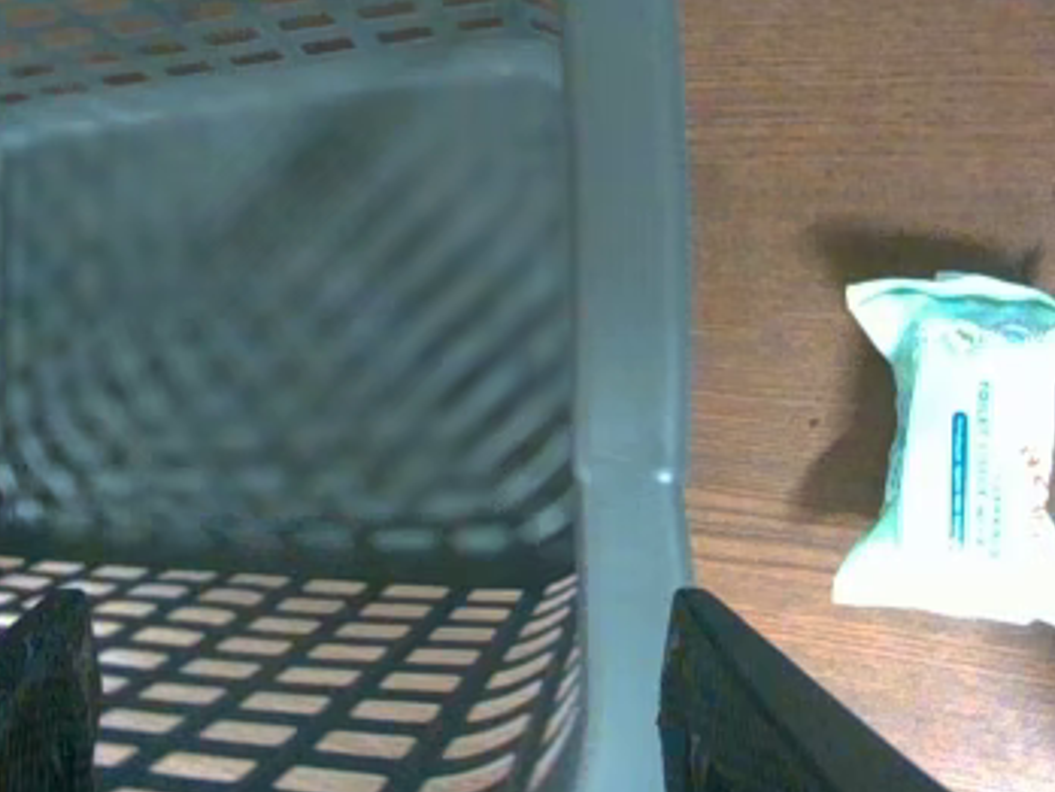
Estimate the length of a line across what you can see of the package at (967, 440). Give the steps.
Actual size ≈ 12.2 cm
Edge pixels: (960, 615), (974, 276)
Size in the image = √((974 − 960)² + (615 − 276)²) = 339 px
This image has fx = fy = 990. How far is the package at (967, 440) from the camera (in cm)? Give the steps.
Depth = focal length × actual size / size in the image = 990 × 12.2 / 339 = 35.6 cm
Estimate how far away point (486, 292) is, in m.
0.426
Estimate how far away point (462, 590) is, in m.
0.417
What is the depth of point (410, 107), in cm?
44.8
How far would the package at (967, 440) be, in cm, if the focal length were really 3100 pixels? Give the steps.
Depth = focal length × actual size / size in the image = 3100 × 12.2 / 339 = 111.6 cm
